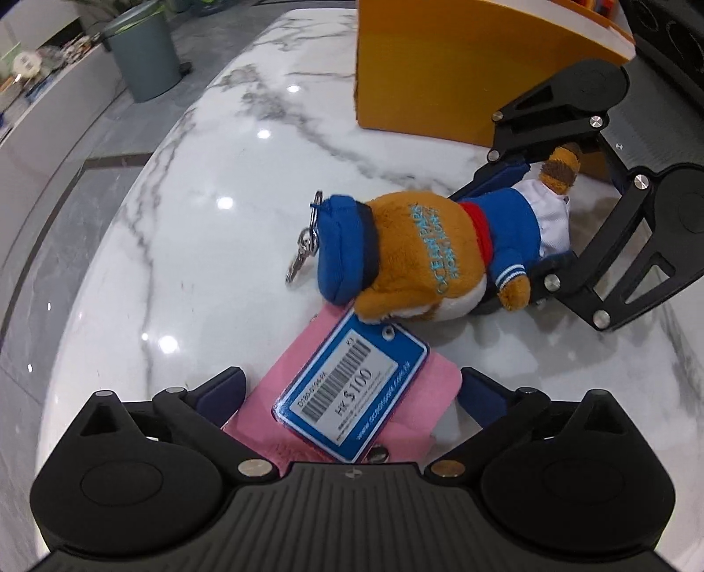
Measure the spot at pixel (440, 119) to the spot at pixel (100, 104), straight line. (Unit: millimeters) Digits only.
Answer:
1537
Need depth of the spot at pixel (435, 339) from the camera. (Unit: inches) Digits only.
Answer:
6.8
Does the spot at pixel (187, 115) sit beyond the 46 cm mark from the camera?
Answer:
No.
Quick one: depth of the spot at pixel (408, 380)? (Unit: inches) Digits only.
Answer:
5.0
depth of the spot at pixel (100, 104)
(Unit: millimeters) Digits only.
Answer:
945
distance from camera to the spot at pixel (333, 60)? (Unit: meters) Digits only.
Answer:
0.300
